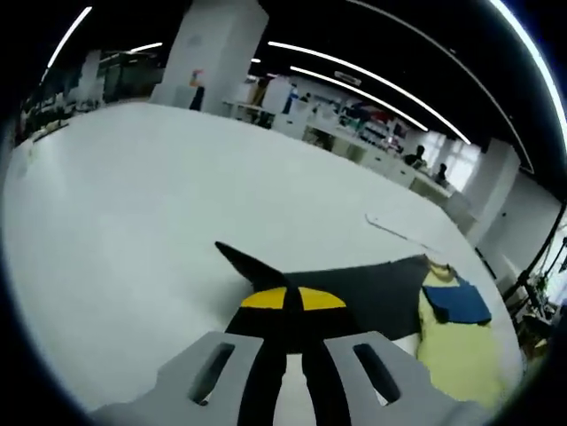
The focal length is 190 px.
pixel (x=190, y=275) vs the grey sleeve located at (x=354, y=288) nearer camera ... pixel (x=190, y=275)
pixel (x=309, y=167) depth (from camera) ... 61.0 centimeters
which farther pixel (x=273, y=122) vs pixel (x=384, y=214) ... pixel (x=273, y=122)
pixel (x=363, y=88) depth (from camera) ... 515.9 centimeters
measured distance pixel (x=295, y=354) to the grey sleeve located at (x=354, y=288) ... 12.8 centimeters
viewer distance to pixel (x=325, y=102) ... 590.8 centimeters
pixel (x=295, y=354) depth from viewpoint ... 14.4 centimeters
